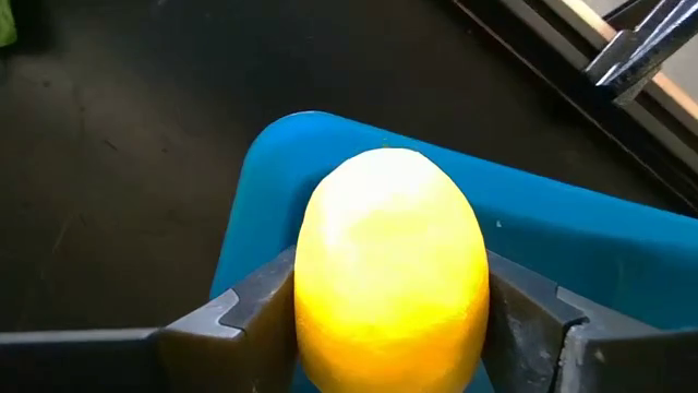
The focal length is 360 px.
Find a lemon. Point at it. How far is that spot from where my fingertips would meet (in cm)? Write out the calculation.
Where the fingertips would meet: at (390, 258), depth ~ 10.9 cm
Lemon: at (389, 272), depth ~ 8.0 cm
Forward = object depth - fingertip depth = 8.0 - 10.9 = -2.9 cm
Right of the fingertips ~ -0.3 cm
Down from the fingertips ~ -0.2 cm
Straight-line distance = sqrt(forward**2 + right**2 + down**2) = sqrt((-2.9)**2 + (-0.3)**2 + (-0.2)**2) = 2.9 cm
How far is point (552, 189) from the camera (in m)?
0.12
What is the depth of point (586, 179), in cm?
17.8
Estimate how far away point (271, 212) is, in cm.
11.2
